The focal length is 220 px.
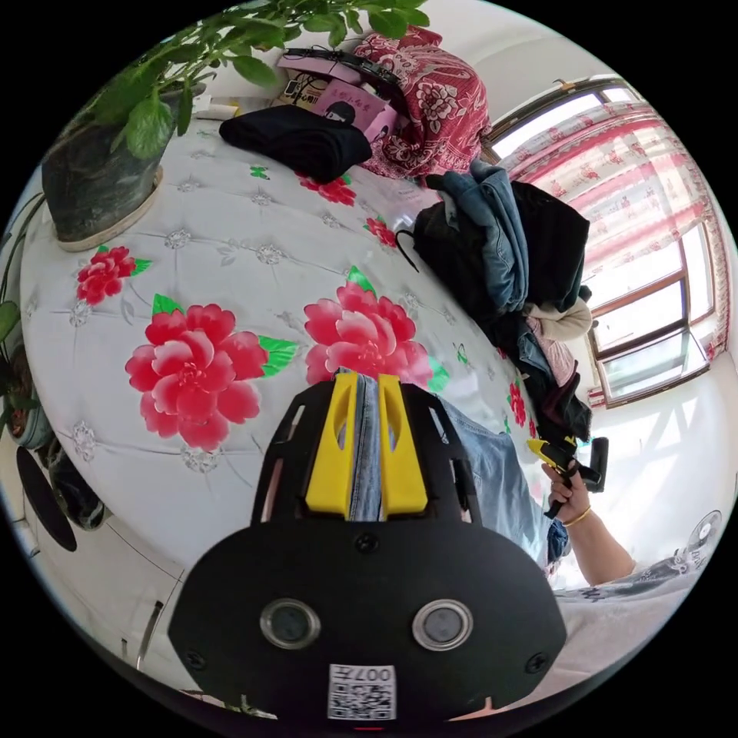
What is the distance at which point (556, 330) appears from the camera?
0.658 meters

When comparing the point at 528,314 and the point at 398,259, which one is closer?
the point at 398,259

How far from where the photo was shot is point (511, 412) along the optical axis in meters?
0.673

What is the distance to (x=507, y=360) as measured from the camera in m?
0.775

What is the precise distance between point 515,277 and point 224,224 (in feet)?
2.364

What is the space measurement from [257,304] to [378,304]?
0.218 metres

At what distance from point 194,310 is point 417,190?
1.117 m

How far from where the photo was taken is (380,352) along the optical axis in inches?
14.33

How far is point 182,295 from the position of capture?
0.200m

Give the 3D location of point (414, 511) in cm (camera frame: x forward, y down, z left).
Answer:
(6.0, 4.3, -1.4)

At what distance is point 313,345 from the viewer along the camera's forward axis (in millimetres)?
294

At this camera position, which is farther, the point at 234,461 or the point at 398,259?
the point at 398,259

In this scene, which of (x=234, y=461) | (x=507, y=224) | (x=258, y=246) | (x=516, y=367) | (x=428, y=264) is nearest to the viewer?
(x=234, y=461)

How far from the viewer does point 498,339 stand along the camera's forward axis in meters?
0.711

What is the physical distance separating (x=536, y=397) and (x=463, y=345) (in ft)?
2.049

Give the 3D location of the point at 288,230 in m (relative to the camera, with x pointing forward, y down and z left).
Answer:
(0.318, -0.256, 0.145)

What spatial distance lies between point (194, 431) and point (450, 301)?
2.122 ft

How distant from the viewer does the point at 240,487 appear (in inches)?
7.39

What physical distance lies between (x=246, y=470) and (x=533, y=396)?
1116 mm

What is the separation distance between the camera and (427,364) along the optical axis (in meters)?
0.433

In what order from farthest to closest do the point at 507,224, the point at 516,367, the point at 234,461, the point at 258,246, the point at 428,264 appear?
the point at 516,367, the point at 428,264, the point at 507,224, the point at 258,246, the point at 234,461

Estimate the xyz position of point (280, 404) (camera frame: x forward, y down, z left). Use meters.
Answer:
(0.246, 0.035, 0.108)

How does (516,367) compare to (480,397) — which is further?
(516,367)
